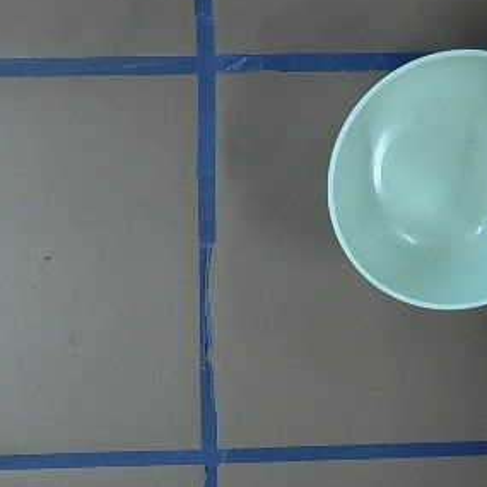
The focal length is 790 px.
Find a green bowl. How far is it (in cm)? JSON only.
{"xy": [458, 173], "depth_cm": 45.5}
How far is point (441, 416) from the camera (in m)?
0.496
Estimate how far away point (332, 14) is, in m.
0.440
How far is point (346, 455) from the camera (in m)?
0.499
